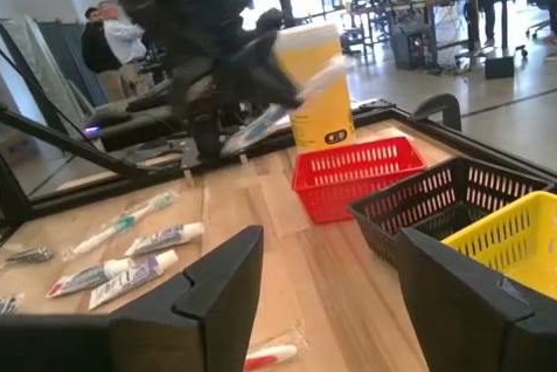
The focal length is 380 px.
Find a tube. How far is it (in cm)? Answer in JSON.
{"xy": [176, 235], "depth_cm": 47.0}
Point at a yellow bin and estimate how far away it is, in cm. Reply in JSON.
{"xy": [308, 45], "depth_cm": 57.7}
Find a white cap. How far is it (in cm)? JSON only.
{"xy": [168, 256], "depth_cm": 43.3}
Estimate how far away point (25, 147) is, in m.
3.760
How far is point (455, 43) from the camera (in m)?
4.527
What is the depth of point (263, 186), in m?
0.599
